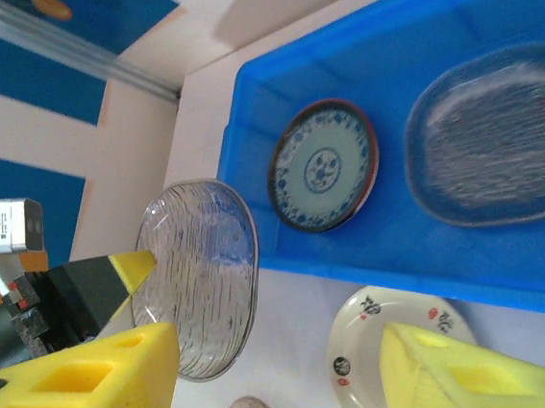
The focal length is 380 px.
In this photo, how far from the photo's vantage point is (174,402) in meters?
0.59

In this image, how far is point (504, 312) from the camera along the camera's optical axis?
0.953ft

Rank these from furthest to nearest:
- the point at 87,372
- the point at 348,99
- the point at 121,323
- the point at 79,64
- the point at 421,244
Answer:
1. the point at 79,64
2. the point at 121,323
3. the point at 348,99
4. the point at 421,244
5. the point at 87,372

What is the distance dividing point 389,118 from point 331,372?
269mm

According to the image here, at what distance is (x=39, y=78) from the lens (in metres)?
0.69

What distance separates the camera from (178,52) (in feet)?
2.35

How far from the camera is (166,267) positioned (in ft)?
1.02

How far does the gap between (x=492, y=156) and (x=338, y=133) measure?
0.528 feet

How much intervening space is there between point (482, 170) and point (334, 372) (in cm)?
23.4

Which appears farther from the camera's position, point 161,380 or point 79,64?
point 79,64

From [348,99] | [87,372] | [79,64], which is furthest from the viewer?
[79,64]

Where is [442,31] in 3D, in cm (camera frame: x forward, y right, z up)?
(33.1, 15.0, 15.3)

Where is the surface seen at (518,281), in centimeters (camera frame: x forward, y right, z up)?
(28.4, 18.7, -5.9)

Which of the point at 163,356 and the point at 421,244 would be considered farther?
the point at 421,244

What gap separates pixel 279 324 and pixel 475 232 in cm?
25.1

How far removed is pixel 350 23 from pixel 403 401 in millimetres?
338

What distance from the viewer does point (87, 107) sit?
29.34 inches

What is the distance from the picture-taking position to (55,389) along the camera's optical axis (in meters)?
0.07

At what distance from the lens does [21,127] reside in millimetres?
669

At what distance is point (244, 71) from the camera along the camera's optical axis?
456 mm

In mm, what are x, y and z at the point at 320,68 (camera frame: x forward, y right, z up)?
(418, 53, 150)

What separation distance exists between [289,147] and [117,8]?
1.299ft

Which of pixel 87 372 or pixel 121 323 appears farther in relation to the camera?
pixel 121 323
